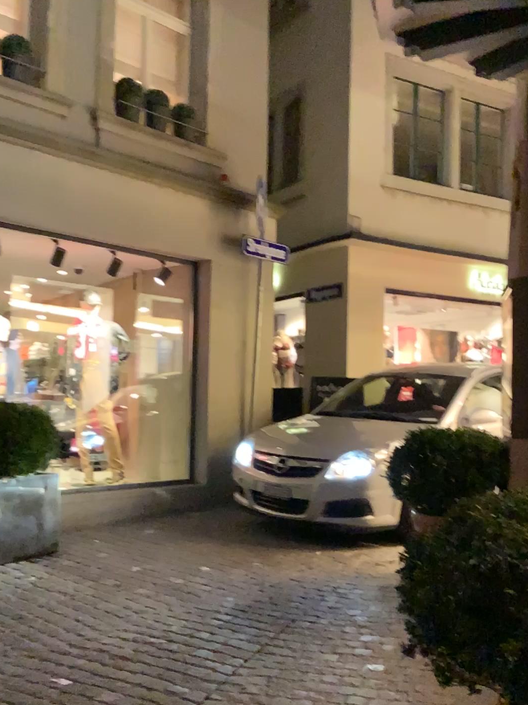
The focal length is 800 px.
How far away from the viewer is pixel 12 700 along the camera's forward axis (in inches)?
126

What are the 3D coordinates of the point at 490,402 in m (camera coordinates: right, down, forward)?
(1.40, 0.31, 4.89)

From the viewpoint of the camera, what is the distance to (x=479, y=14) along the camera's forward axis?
356cm

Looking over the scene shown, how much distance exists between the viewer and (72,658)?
12.0 ft

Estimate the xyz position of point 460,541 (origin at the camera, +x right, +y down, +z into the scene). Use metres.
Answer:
(0.51, 0.49, 2.06)

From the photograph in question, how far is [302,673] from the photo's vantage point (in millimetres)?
3491

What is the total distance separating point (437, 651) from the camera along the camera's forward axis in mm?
1883

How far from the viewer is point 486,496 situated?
1.95 metres

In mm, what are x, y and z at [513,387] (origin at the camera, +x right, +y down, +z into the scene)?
(1470, 207, 4671)

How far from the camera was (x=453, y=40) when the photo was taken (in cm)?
390

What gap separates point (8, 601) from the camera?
15.0 feet

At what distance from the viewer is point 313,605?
450 cm
